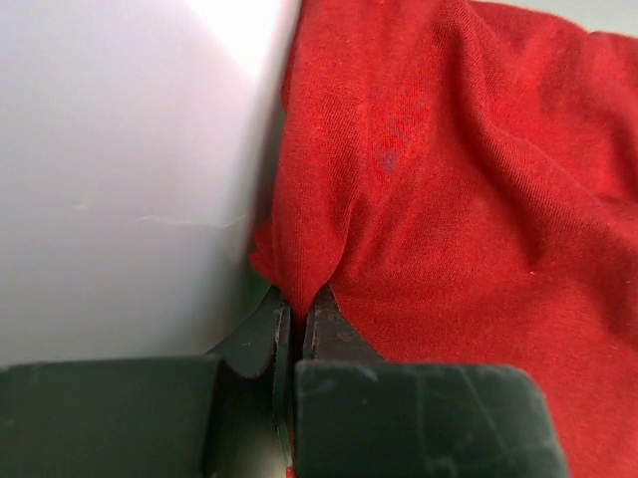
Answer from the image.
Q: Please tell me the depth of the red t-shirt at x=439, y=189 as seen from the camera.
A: Around 16.4 cm.
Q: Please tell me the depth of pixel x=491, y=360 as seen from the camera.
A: Around 15.0 cm.
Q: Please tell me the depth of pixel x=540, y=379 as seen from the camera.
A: Around 15.3 cm.
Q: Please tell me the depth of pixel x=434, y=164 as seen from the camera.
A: Around 16.6 cm.
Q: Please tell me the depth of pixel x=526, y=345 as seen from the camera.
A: Around 15.5 cm.
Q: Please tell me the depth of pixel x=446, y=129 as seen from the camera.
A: Around 17.1 cm.
